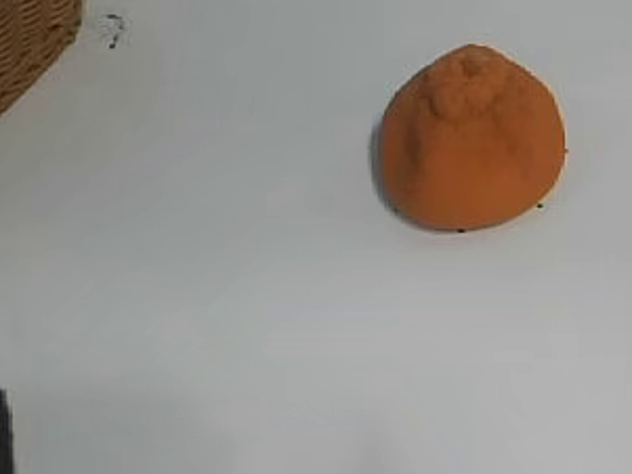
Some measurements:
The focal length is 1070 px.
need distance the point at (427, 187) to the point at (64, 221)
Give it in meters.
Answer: 0.169 metres.
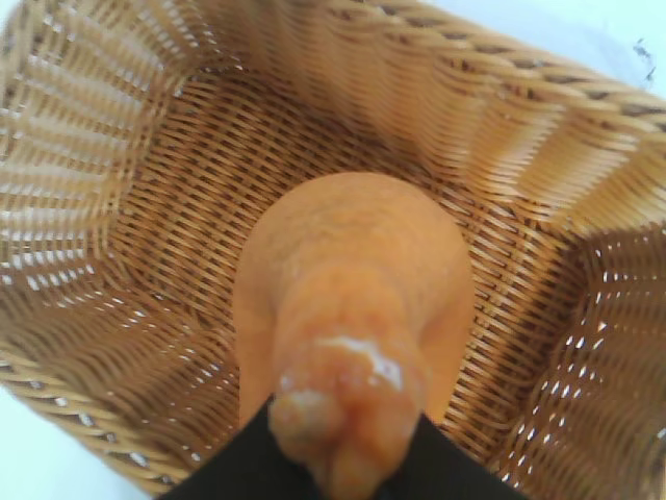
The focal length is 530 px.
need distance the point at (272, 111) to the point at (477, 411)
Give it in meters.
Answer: 0.166 metres.
